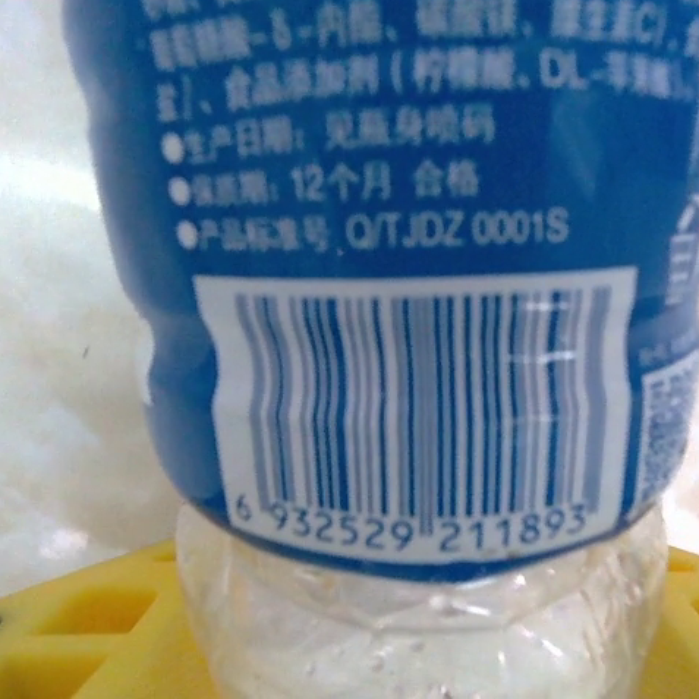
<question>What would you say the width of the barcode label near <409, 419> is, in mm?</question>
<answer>28 mm</answer>
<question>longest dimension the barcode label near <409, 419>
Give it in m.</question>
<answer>0.043 m</answer>
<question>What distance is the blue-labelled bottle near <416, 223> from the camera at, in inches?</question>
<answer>2.0 in</answer>
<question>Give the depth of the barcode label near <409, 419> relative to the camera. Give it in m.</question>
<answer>0.055 m</answer>
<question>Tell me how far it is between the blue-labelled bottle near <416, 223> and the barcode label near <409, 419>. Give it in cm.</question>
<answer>1.8 cm</answer>
